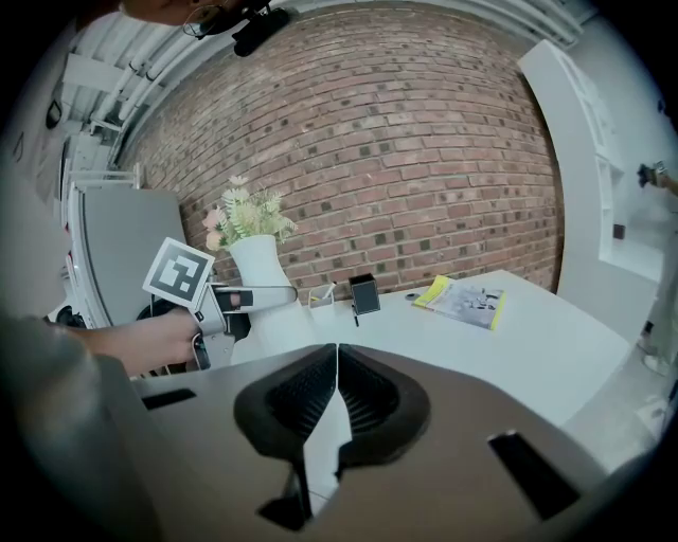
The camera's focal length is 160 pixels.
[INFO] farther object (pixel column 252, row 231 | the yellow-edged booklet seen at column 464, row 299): the yellow-edged booklet seen at column 464, row 299
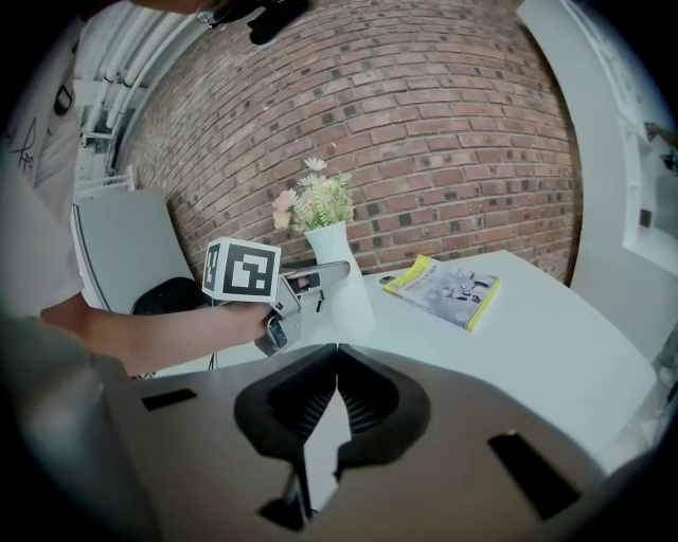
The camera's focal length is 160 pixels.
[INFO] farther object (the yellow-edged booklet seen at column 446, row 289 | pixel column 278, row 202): the yellow-edged booklet seen at column 446, row 289
